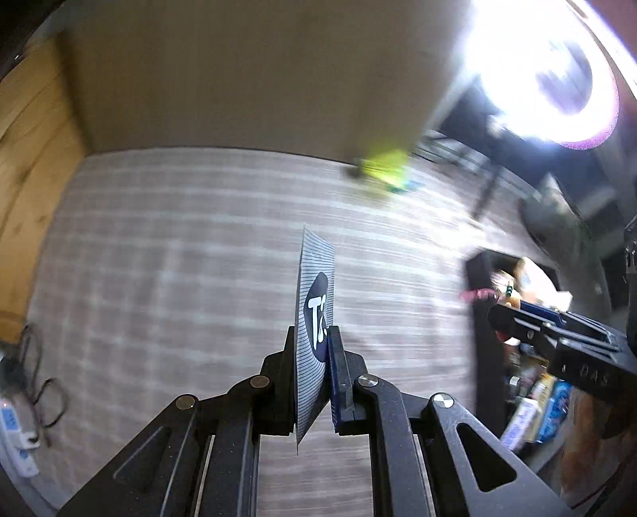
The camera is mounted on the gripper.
Q1. For my depth test, please say which of the point at (407, 122) and the checked tablecloth seen at (179, 278) is the farther object.
A1. The point at (407, 122) is deeper.

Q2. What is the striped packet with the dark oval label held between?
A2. The two black gripper fingers

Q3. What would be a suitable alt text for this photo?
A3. A black gripper holds a striped grey packet above a grey checked cloth, with a bright lamp shining in the corner.

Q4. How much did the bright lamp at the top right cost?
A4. Can't tell from the photo

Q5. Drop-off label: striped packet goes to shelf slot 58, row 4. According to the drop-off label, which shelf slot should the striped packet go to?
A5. The striped packet should go to shelf slot 58.

